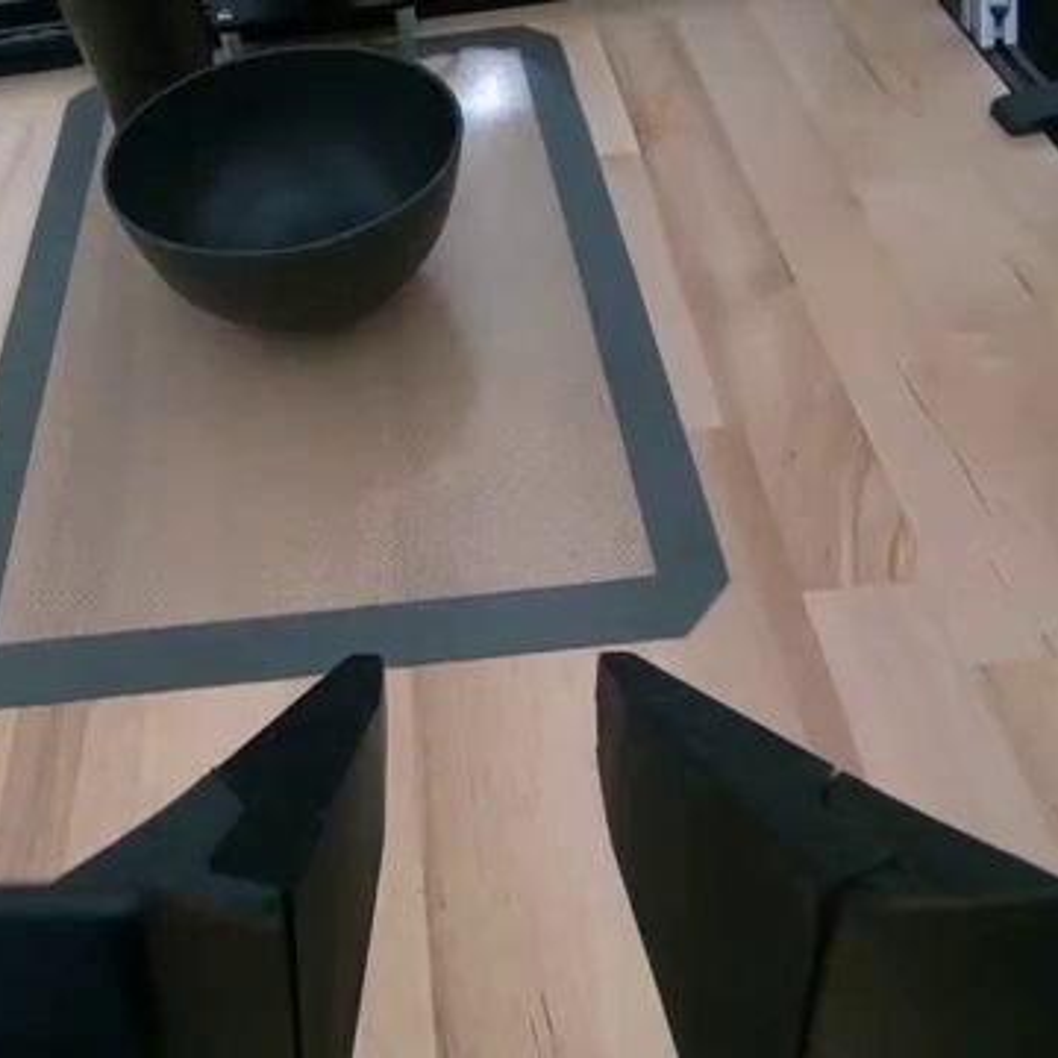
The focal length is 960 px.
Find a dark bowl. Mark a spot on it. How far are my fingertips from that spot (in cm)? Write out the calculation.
Where the fingertips would meet: at (499, 704), depth ≈ 11.0 cm
Dark bowl: at (280, 166), depth ≈ 45.2 cm
Ahead = object depth - fingertip depth = 45.2 - 11.0 = 34.2 cm
Right of the fingertips ≈ -7.2 cm
Down from the fingertips ≈ -19.6 cm
Total distance = sqrt(ahead^2 + right^2 + down^2) = sqrt(34.2^2 + (-7.2)^2 + (-19.6)^2) = 40.1 cm
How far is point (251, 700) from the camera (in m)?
0.328
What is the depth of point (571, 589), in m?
0.342
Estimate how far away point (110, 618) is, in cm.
35.3
